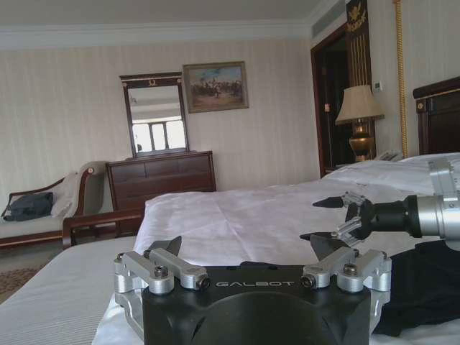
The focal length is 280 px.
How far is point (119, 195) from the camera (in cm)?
307.1
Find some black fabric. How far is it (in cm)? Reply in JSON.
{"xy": [31, 206], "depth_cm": 284.5}
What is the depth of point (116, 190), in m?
3.062
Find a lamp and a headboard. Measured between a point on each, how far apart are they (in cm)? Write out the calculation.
Lamp: pixel (360, 109), depth: about 254.5 cm
Headboard: pixel (436, 100), depth: about 208.6 cm
Offset in the image plane: about 36.0 cm
Depth offset = 254.5 - 208.6 = 45.9 cm
Straight-line distance = sqrt(offset in the image plane^2 + depth offset^2) = sqrt(36.0^2 + 45.9^2) = 58.3 cm
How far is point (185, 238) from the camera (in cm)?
88.4
